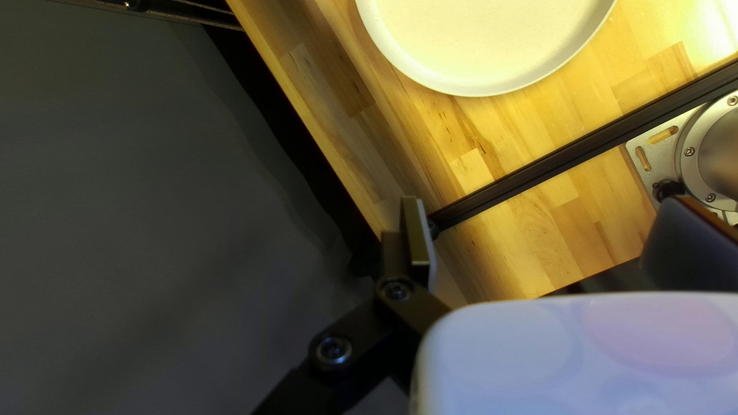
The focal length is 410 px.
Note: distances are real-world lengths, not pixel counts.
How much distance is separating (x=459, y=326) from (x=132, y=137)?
0.405m

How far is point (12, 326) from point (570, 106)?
0.490 metres

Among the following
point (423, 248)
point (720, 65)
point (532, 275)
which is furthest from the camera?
point (532, 275)

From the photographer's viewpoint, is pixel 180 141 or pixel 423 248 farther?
pixel 180 141

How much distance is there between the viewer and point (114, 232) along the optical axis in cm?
32.8

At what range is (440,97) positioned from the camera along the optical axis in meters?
0.438

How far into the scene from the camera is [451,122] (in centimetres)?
44.6

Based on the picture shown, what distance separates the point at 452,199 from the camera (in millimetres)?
475

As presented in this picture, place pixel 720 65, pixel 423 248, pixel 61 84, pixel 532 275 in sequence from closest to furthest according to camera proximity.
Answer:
pixel 423 248, pixel 61 84, pixel 720 65, pixel 532 275

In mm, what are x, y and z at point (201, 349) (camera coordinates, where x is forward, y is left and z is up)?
(343, 139, -113)

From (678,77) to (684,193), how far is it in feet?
0.390

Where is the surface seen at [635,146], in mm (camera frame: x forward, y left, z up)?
(424, -277, 71)

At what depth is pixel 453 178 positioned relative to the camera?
1.530ft

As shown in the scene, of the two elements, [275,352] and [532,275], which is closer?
[275,352]

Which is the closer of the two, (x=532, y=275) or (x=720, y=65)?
(x=720, y=65)

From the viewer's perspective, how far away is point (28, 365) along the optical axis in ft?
0.790

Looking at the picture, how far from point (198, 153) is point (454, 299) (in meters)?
0.351

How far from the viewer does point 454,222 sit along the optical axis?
0.480 metres

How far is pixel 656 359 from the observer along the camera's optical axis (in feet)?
0.218

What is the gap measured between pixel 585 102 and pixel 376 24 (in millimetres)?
227

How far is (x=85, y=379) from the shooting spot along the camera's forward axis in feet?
0.857

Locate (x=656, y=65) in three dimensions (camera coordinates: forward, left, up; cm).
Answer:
(39.8, -28.1, 14.6)
